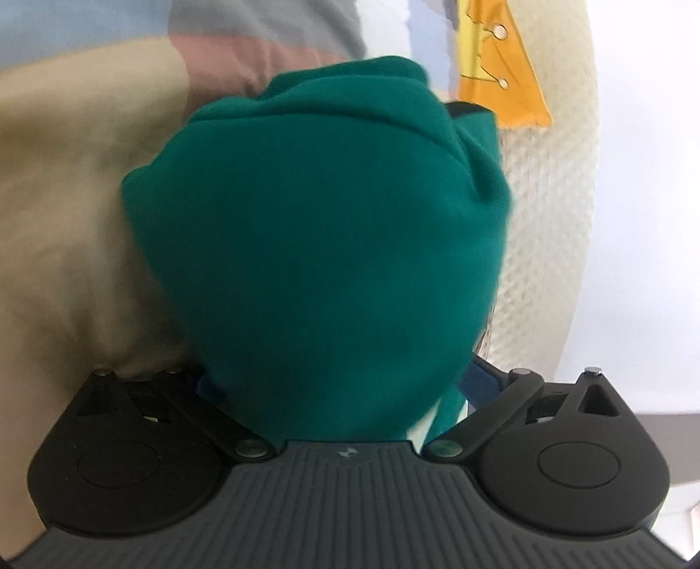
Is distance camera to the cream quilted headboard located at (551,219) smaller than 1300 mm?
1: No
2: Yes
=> 2: Yes
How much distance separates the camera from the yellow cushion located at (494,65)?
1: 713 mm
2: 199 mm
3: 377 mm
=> 1: 713 mm
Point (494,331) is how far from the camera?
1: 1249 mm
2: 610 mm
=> 1: 1249 mm
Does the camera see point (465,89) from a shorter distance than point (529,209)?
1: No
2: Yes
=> 2: Yes
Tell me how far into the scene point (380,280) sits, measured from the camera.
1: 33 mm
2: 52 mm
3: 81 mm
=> 3: 81 mm
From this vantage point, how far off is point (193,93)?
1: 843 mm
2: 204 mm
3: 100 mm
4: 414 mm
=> 3: 100 mm
